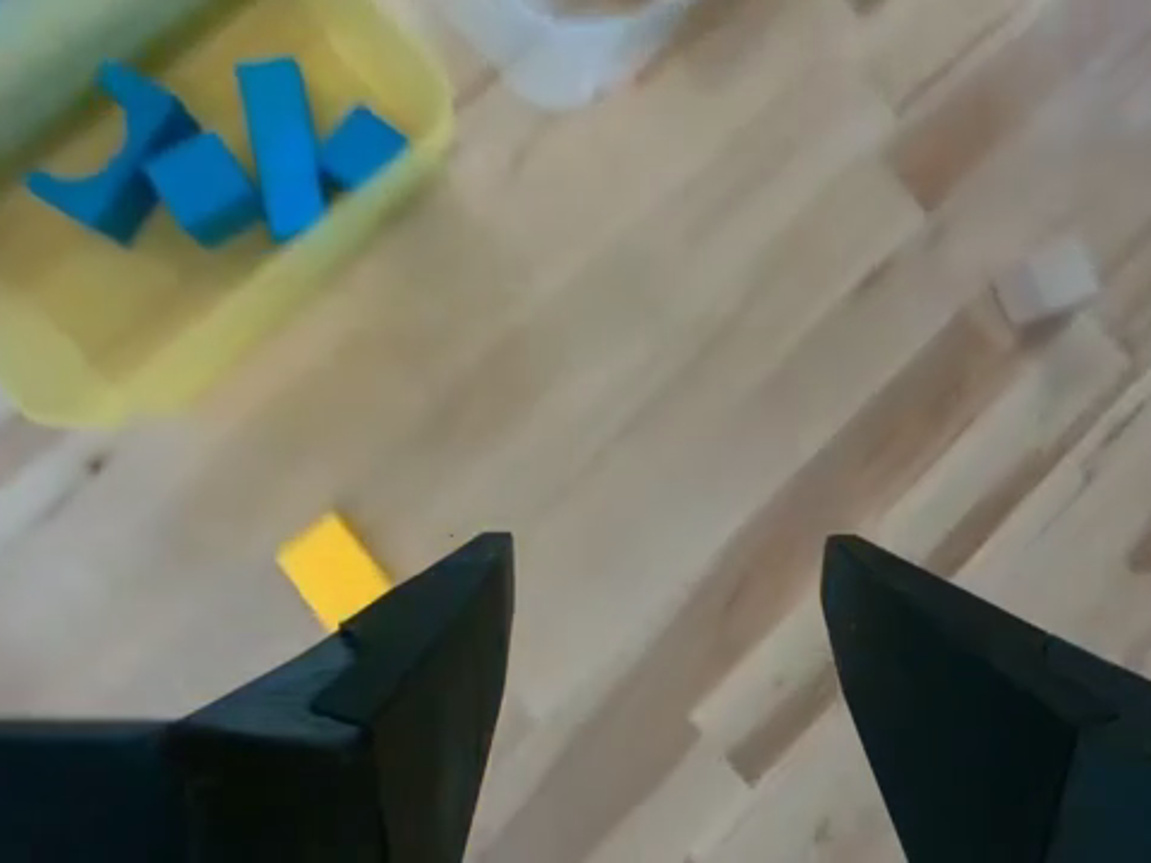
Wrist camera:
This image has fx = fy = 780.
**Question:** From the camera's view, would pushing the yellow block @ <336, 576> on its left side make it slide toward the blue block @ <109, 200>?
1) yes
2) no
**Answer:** 2

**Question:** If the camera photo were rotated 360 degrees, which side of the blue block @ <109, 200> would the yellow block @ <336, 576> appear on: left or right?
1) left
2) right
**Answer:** 2

